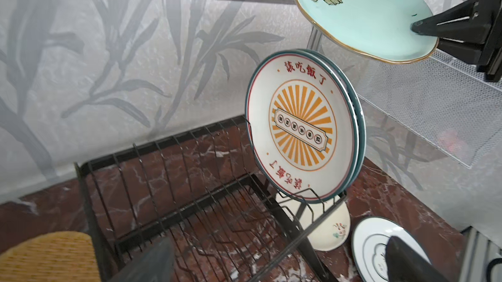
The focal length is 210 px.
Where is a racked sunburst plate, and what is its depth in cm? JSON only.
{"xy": [298, 106], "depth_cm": 30.0}
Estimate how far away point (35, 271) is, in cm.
34.3
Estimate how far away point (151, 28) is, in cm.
45.6
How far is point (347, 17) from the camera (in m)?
0.27
